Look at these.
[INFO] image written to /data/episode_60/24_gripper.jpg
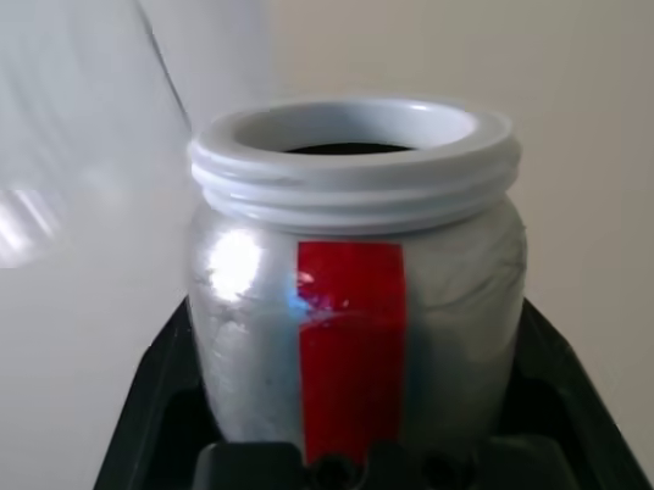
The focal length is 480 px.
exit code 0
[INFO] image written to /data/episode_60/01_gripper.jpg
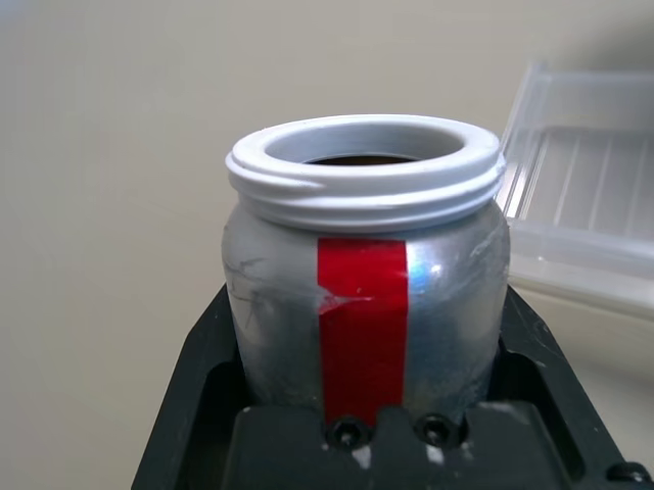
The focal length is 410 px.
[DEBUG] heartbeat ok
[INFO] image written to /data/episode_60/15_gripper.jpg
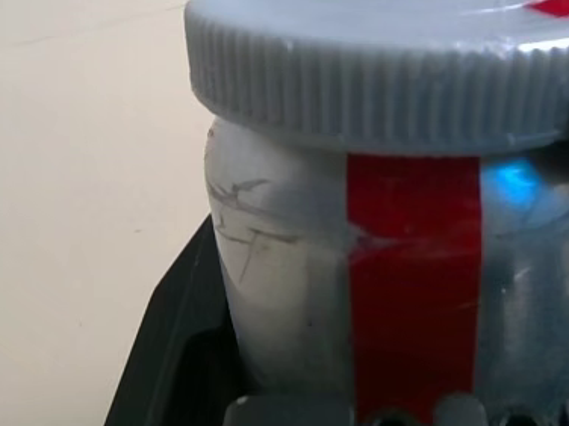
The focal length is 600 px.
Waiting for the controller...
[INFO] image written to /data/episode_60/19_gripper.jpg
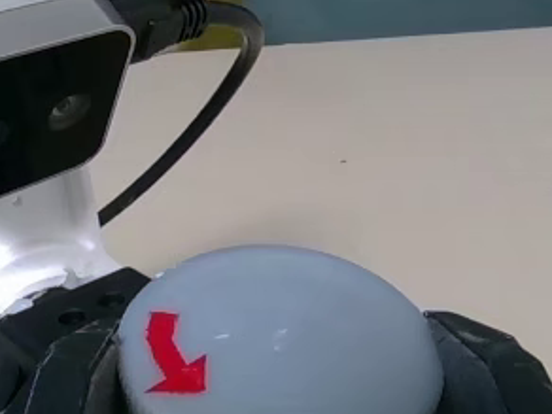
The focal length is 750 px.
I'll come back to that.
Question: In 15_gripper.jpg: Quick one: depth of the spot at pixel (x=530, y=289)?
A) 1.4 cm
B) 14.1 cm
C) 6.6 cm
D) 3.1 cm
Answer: C)

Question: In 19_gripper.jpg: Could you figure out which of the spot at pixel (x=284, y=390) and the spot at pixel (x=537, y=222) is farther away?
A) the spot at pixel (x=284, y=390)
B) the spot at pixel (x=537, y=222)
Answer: B)

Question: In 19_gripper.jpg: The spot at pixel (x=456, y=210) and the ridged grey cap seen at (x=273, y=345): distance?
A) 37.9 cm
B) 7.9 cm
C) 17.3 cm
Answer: A)

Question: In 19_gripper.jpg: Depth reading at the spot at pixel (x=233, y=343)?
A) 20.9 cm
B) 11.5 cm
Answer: B)

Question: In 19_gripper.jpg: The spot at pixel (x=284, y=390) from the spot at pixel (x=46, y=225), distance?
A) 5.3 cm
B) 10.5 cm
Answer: B)

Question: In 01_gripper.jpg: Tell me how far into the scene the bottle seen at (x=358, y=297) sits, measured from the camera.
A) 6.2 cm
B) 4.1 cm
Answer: A)

